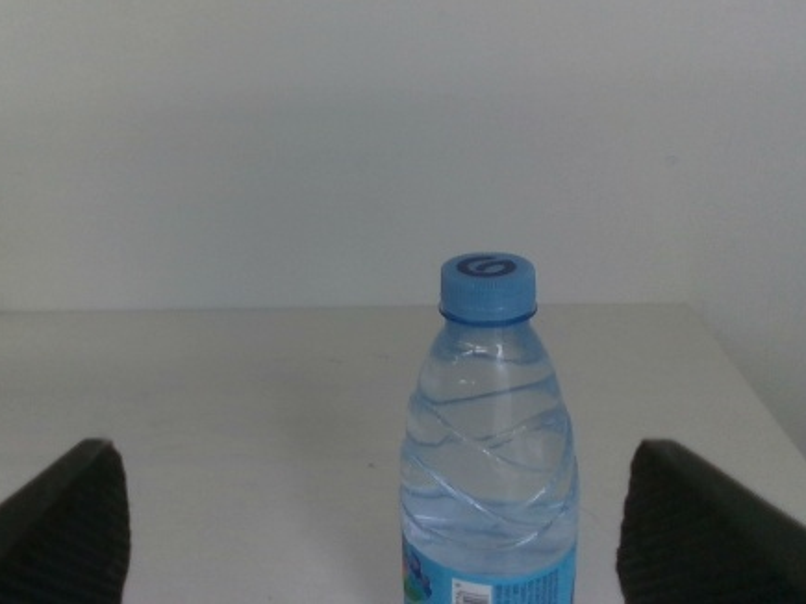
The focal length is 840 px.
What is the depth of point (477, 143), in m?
0.615
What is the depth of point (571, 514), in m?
0.296
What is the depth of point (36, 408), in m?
0.547
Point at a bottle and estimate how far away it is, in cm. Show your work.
Location: (488, 458)
Opposite edges: (406, 428), (569, 428)
Apparent size = 569 − 406 = 163 px
Physical size ≈ 5.6 cm
Depth = focal length × physical size ÷ apparent size = 840 × 5.6 ÷ 163 = 28.9 cm
